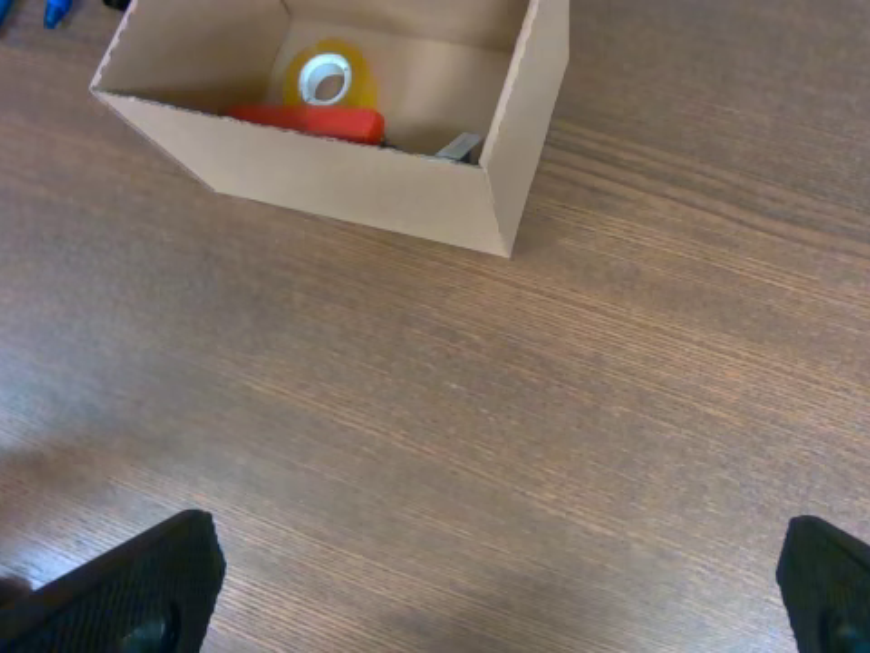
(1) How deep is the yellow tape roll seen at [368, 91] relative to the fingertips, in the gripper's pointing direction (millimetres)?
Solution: 316
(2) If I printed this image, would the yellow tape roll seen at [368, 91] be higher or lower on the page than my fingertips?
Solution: Higher
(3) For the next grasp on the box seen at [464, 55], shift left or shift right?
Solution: left
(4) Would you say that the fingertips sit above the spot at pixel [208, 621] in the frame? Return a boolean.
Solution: True
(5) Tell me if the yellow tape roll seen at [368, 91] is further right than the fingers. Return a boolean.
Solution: False
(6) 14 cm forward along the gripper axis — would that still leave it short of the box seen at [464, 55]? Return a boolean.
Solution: True
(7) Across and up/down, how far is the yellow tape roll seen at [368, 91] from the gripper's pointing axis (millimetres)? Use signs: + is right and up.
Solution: [-84, 52]
